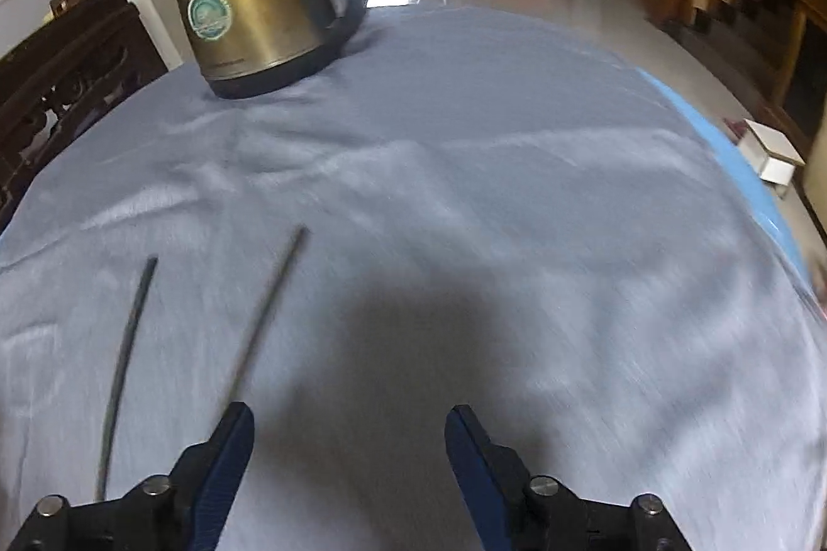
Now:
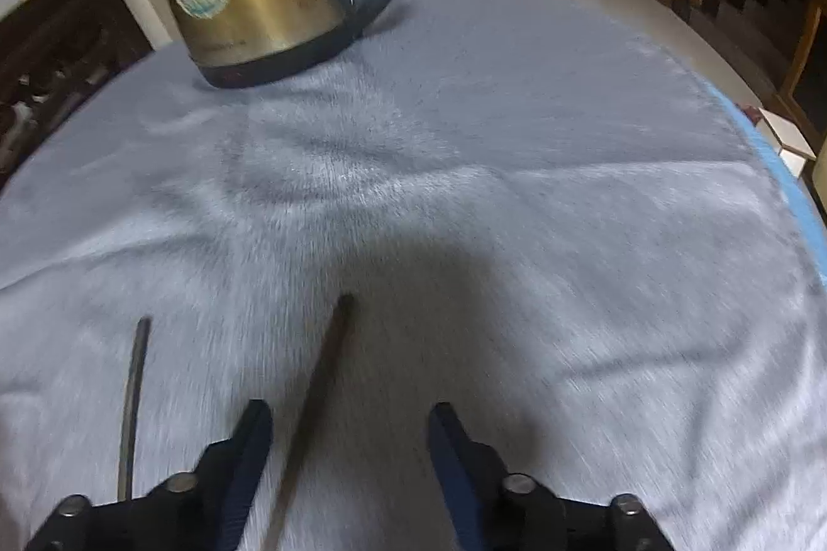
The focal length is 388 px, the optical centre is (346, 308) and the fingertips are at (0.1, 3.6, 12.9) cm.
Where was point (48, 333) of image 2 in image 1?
[66, 281]
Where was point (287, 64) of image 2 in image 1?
[278, 78]
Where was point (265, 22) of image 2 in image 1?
[260, 44]
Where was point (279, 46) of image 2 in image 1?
[271, 63]
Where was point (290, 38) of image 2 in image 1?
[280, 56]
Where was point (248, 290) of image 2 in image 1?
[234, 230]
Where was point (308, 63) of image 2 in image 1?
[296, 78]
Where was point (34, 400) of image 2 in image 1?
[50, 328]
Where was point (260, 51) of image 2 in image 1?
[256, 67]
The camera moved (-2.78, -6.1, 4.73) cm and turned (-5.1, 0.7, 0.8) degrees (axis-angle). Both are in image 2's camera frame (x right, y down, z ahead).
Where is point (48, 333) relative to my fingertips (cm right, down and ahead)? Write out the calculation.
Match in image 1: (66, 281)
Lens distortion: too large to triangulate
Depth by eye ≈ 21.0 cm
Right of the camera ≈ -20.7 cm
Down from the camera ≈ 1.7 cm
From the fingertips = (right, down, depth) − fingertips = (-20.7, 1.7, 21.0) − (0.1, 3.6, 12.9) = (-20.8, -1.9, 8.1) cm
Between the fingers? no
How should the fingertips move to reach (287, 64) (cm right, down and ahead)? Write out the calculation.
Match in image 1: (278, 78)
Lens distortion: too large to triangulate
Depth by eye ≈ 25.1 cm
Right of the camera ≈ -4.5 cm
Down from the camera ≈ -18.6 cm
From the fingertips = (right, down, depth) − fingertips = (-4.5, -18.6, 25.1) − (0.1, 3.6, 12.9) = (-4.6, -22.2, 12.2) cm
Between the fingers? no
